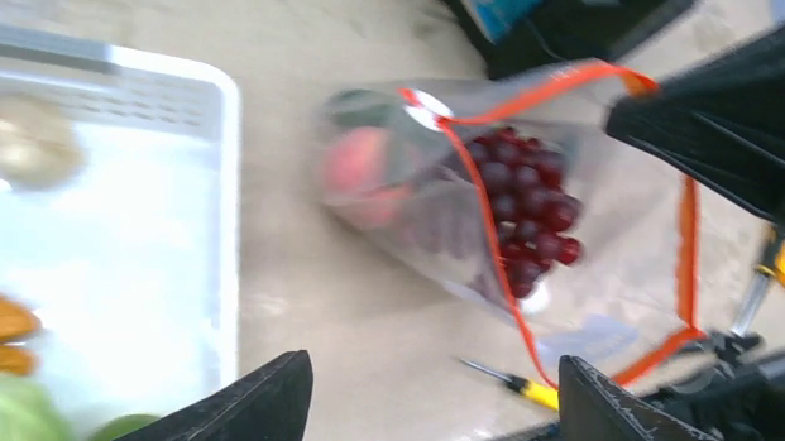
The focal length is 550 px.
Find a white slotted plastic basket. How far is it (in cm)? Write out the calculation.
Position in the image: (109, 248)
Endpoints: (79, 39), (79, 434)
Span in the image = 434 - 39 = 395 px
Physical span ≈ 23.3 cm
Depth = focal length · physical span / span in the image = 550 · 23.3 / 395 = 32.4 cm
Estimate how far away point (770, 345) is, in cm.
66.0
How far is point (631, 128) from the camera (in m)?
0.233
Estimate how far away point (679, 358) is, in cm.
58.7
